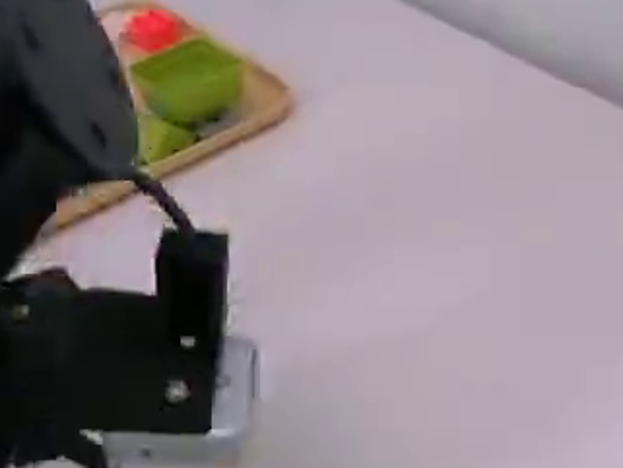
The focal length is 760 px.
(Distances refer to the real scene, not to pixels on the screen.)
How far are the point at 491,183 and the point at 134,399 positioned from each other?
0.328 metres

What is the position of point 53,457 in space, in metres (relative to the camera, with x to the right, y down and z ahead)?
(-0.076, 0.067, 0.236)

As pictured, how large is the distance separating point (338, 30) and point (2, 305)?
0.500 meters

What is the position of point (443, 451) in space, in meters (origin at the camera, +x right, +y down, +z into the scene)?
(0.061, 0.102, 0.346)

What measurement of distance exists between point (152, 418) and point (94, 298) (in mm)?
46

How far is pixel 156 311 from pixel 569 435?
0.208m

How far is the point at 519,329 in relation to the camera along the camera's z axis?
0.394m

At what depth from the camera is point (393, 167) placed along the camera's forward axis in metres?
0.522

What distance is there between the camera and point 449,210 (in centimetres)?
47.8

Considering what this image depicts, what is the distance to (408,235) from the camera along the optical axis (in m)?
0.465

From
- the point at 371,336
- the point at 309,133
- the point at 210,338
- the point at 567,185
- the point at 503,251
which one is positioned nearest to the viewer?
the point at 210,338

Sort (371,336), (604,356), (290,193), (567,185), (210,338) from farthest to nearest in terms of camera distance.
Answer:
1. (290,193)
2. (567,185)
3. (371,336)
4. (604,356)
5. (210,338)

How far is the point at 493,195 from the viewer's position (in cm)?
48.2

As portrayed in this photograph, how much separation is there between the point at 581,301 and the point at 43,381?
28.2 centimetres

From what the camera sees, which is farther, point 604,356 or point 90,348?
point 604,356

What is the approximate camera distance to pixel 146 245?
1.631 ft

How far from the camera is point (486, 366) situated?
1.246ft

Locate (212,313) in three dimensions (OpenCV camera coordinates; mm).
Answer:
(-28, 24, 229)

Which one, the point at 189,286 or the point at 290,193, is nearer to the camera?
the point at 189,286

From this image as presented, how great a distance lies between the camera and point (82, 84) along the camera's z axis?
0.190 metres

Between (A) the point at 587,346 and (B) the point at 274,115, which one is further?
(B) the point at 274,115

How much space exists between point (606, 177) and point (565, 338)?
0.145 m

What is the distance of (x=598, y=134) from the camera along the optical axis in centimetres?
51.5
